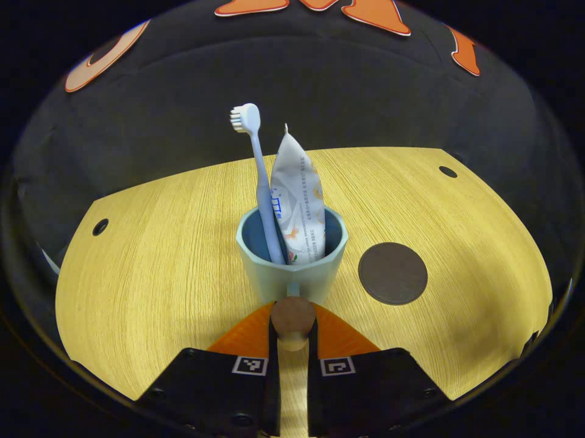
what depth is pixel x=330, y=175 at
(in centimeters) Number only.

40.4

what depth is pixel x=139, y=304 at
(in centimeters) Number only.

20.5

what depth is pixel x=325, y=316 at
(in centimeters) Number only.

10.7

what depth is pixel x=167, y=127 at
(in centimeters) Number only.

28.5

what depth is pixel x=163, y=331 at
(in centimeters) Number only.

18.1

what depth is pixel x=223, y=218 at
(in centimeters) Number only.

33.1

